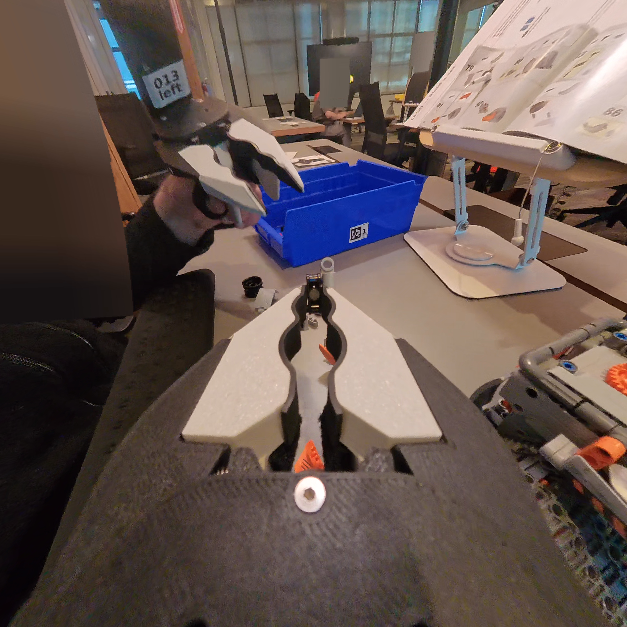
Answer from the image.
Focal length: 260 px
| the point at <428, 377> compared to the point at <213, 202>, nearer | point at <428, 377> |
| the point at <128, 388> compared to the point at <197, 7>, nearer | point at <128, 388> |
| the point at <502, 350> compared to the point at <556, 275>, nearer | point at <502, 350> |
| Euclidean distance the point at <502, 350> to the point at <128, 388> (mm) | 398 |
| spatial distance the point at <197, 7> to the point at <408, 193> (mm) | 7254 |
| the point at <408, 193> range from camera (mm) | 475 |
